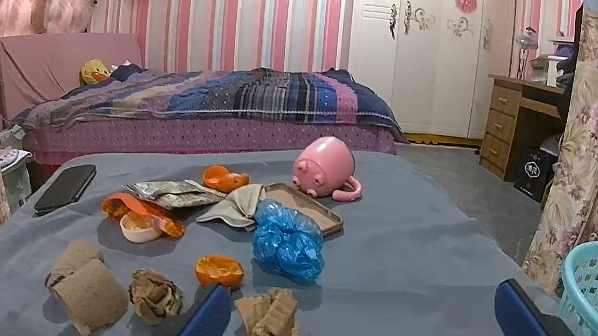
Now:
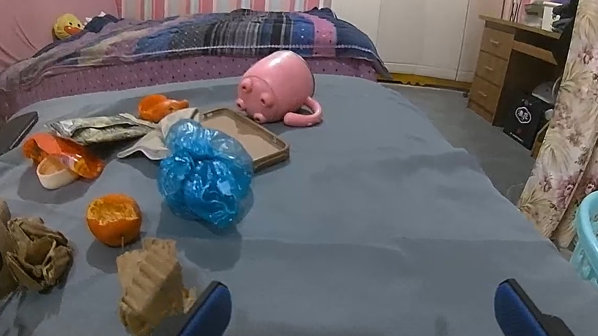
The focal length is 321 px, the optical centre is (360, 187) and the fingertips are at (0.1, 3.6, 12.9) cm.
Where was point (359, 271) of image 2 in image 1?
[404, 310]
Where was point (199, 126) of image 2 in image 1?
[281, 206]
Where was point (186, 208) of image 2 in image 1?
[277, 267]
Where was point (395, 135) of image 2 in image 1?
[419, 209]
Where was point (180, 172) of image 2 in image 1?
[273, 241]
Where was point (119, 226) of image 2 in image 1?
[228, 279]
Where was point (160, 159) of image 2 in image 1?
[241, 227]
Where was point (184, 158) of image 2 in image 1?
[274, 231]
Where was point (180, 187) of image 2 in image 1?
[274, 252]
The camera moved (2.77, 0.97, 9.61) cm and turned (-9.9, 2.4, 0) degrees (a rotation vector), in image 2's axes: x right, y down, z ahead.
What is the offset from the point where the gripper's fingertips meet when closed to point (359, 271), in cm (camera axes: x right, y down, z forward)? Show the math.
In image 1: (404, 310)
Lens distortion: too large to triangulate
Estimated depth ≈ 18.3 cm
Right of the camera = (x - centre x) * depth / focal length = (359 - 360) * 18.3 / 321 = -0.1 cm
Down from the camera = (y - centre y) * depth / focal length = (271 - 187) * 18.3 / 321 = 4.8 cm
Offset = (right, down, depth) - fingertips = (-0.1, 4.8, 18.3) - (0.1, 3.6, 12.9) = (-0.2, 1.2, 5.4) cm
Would the fingertips close on that exact spot? no
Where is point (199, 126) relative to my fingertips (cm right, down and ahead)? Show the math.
In image 1: (281, 206)
Lens distortion: too large to triangulate
Estimated depth ≈ 21.6 cm
Right of the camera ≈ -12.1 cm
Down from the camera ≈ -4.6 cm
Offset = (right, down, depth) - fingertips = (-12.1, -4.6, 21.6) - (0.1, 3.6, 12.9) = (-12.2, -8.2, 8.7) cm
Would the fingertips close on that exact spot? no
